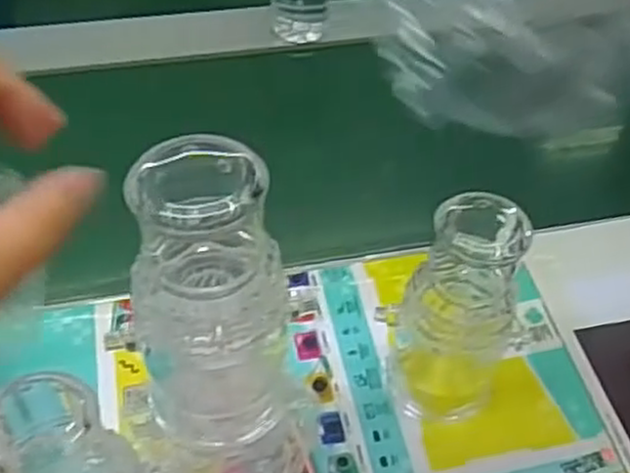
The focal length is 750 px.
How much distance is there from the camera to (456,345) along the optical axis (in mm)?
460

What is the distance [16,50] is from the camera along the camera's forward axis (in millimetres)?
815

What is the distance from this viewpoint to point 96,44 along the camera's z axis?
837 millimetres

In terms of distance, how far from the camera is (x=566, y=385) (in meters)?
0.551

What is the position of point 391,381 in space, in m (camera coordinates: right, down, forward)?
(0.055, 0.105, 0.544)

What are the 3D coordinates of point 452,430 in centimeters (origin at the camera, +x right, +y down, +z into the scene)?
(9.7, 13.6, 52.6)

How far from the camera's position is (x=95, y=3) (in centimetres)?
151.5

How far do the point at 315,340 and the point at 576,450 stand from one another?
0.202 m

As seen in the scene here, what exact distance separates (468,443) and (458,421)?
1.7cm

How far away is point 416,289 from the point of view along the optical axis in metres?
0.463

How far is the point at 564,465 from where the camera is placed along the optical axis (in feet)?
1.688

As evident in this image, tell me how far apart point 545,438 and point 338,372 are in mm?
153

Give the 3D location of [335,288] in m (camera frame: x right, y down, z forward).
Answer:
(0.016, 0.042, 0.599)

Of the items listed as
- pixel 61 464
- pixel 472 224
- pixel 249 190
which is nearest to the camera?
pixel 249 190

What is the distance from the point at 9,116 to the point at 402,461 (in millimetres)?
360

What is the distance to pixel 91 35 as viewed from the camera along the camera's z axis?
2.742ft

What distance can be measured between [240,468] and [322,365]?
0.324 ft

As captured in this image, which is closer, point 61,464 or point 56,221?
point 56,221

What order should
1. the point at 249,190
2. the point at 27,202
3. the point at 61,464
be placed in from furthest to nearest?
the point at 61,464
the point at 249,190
the point at 27,202

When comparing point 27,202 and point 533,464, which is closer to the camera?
point 27,202

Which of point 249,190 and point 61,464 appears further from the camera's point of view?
point 61,464

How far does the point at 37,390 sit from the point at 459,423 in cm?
29.0

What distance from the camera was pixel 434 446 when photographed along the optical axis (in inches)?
20.43
